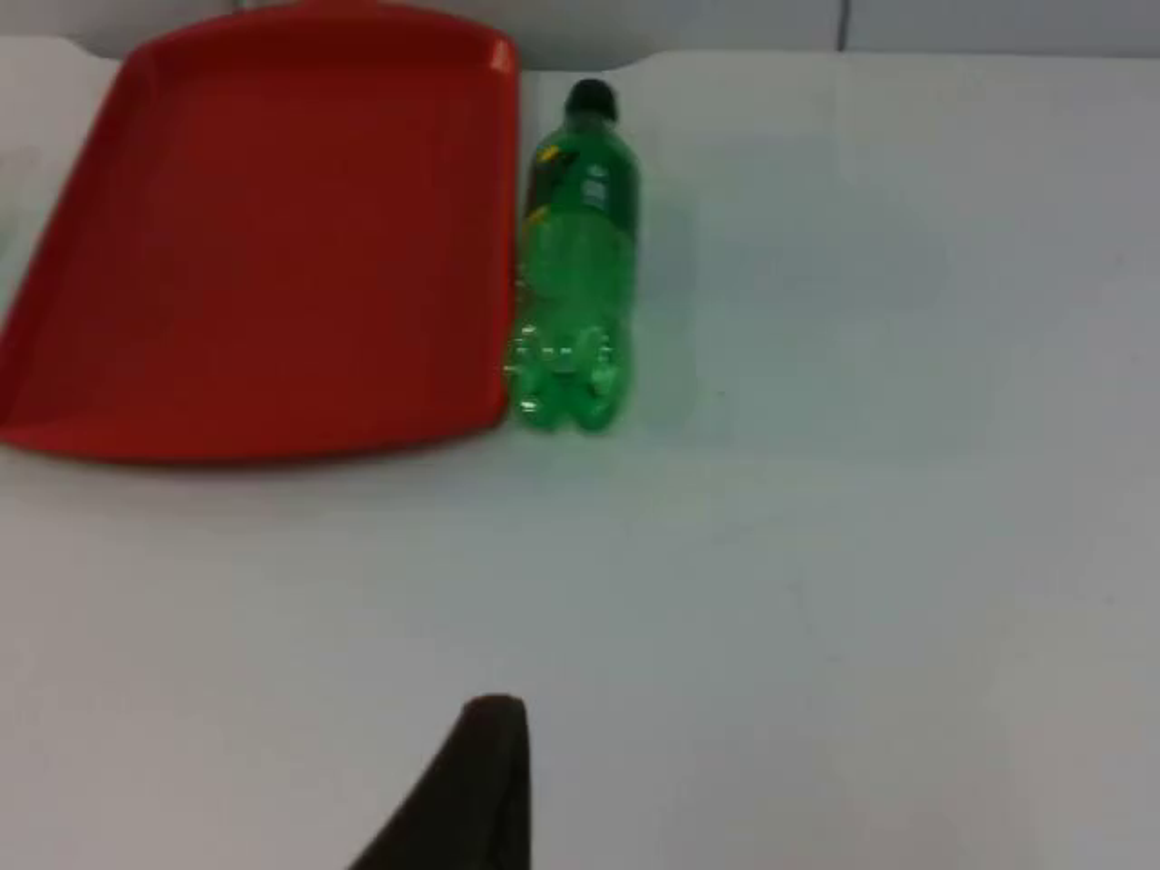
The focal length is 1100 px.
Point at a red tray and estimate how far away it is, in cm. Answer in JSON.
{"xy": [272, 267], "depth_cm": 59.9}
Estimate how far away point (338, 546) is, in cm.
48.0
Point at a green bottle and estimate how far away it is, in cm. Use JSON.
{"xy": [570, 348], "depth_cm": 48.1}
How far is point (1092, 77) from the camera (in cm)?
68.8
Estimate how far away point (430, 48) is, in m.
0.717
